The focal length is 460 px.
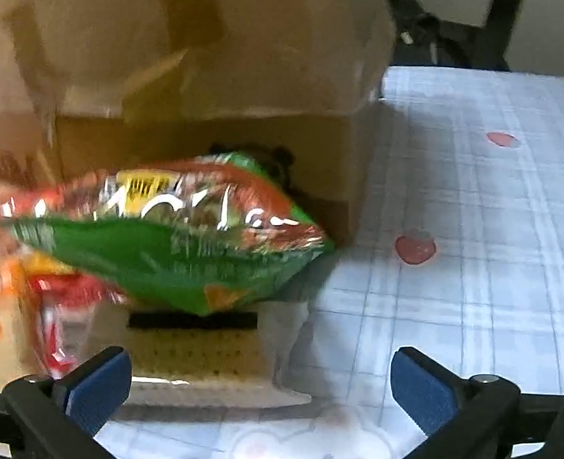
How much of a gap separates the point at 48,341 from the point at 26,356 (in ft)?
0.094

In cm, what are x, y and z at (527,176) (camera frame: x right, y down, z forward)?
(18.3, -4.0, 31.7)

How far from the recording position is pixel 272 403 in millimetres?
189

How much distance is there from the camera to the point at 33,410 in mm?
73

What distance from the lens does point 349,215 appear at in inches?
10.10

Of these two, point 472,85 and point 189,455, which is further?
point 472,85

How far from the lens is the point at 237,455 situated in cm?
18.2

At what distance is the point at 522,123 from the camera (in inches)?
14.88

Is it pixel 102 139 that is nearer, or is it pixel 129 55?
pixel 129 55

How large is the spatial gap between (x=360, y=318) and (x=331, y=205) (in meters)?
0.062

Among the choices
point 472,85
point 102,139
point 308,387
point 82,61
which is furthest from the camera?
point 472,85

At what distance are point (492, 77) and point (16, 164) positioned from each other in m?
0.468

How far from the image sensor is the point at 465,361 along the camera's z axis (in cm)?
20.7

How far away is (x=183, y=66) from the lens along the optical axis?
0.653 feet

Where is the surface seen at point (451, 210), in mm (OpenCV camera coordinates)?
(110, -13, 293)

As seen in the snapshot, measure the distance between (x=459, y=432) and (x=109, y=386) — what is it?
0.081 meters

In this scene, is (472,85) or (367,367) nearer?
(367,367)

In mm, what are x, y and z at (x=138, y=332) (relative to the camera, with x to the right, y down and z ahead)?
(-66, 47, 207)

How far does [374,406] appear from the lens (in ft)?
0.638

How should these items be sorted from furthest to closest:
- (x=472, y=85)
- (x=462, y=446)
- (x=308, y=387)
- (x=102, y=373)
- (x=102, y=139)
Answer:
1. (x=472, y=85)
2. (x=102, y=139)
3. (x=308, y=387)
4. (x=102, y=373)
5. (x=462, y=446)

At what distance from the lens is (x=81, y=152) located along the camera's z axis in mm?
270

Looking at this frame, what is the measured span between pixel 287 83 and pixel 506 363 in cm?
16.8

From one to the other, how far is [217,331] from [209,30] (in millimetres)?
136
